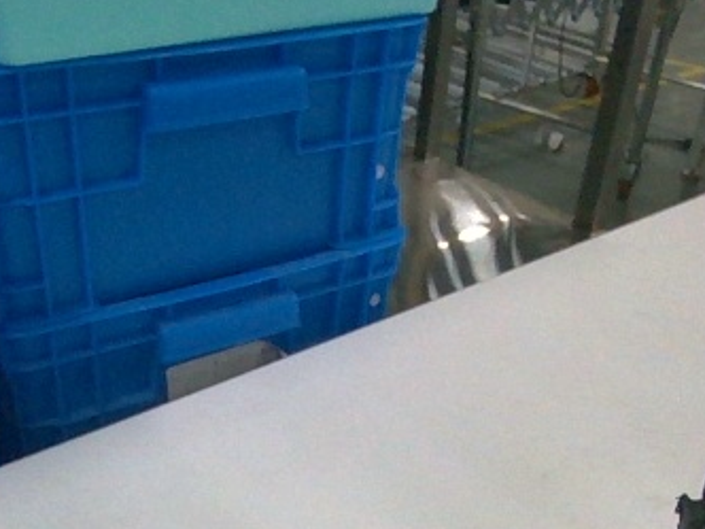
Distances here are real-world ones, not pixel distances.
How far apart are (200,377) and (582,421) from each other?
25.3 cm

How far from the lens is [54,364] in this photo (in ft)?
1.70

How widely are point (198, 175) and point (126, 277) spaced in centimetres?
7.9

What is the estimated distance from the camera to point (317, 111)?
56.9 cm

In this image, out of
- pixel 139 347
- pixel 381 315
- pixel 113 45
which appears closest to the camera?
pixel 113 45

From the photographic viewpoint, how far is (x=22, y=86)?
1.451 feet

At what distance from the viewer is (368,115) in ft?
1.96

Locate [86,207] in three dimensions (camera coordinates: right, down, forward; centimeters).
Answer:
(-15.7, -3.4, 49.6)

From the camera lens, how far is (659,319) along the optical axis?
672mm

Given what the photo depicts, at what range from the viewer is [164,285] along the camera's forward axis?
55.1 cm

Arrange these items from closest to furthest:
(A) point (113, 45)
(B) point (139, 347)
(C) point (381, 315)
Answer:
(A) point (113, 45) < (B) point (139, 347) < (C) point (381, 315)

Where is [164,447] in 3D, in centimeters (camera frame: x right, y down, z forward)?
(-11.0, 10.7, 48.9)

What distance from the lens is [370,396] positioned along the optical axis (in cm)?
55.4

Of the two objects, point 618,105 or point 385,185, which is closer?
point 385,185

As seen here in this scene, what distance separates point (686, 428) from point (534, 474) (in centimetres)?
12.1

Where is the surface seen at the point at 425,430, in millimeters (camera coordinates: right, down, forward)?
(43, 101, 525)

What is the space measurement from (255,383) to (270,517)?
0.13 m

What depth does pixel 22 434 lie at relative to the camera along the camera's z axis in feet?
1.74

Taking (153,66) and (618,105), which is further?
(618,105)

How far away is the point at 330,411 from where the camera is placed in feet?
1.76

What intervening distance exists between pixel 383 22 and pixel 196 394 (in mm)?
268

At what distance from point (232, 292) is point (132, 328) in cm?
7.5

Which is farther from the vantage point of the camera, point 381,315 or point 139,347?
point 381,315
